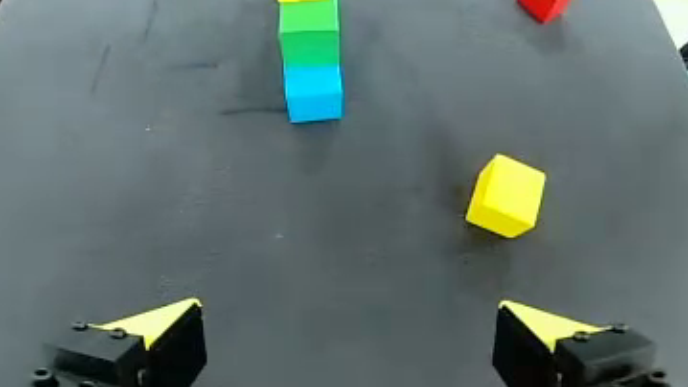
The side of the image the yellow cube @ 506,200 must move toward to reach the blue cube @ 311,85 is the left.
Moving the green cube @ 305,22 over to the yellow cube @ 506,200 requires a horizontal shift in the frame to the right.
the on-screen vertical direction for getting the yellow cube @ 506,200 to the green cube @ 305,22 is up
